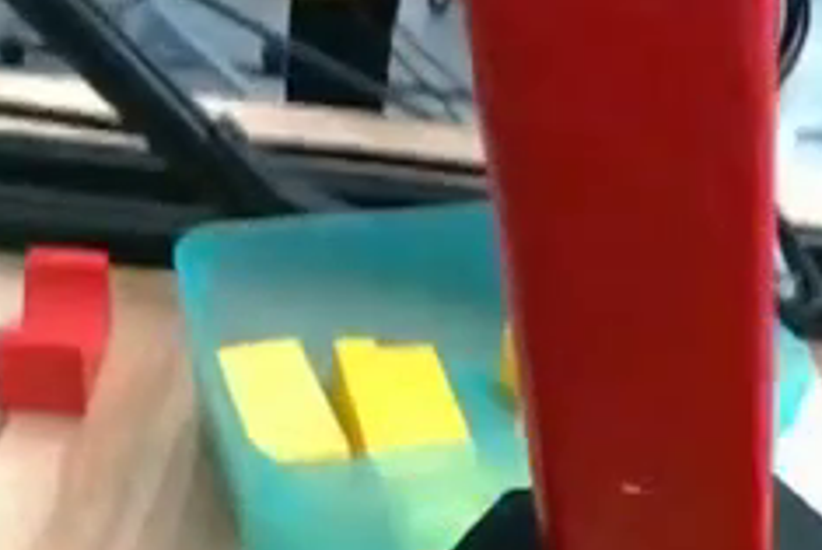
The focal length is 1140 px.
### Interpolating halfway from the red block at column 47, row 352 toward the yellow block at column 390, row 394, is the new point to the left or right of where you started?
right

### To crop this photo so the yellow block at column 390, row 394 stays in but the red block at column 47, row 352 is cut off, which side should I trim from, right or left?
left

